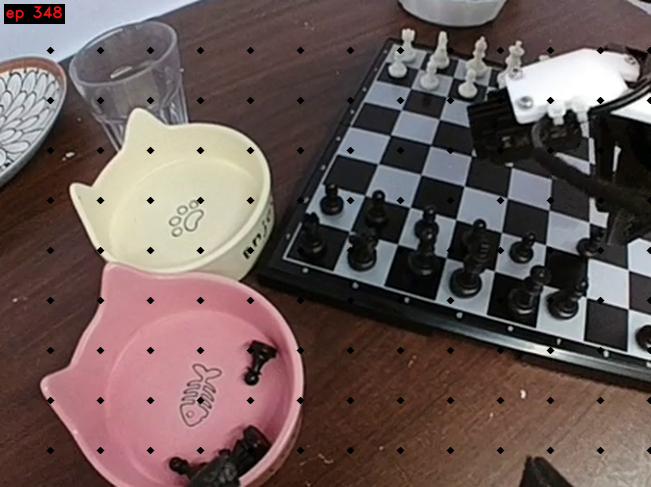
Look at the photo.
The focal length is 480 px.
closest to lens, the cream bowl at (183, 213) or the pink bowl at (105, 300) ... the pink bowl
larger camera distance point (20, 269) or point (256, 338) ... point (20, 269)
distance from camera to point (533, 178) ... 33 centimetres
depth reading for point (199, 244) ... 31 centimetres
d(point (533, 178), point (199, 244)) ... 24 centimetres
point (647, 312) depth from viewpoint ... 26 centimetres
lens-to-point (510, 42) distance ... 47 centimetres
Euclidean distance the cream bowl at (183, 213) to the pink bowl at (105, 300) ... 10 centimetres
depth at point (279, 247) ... 30 centimetres
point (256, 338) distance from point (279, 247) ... 6 centimetres
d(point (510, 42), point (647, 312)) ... 33 centimetres
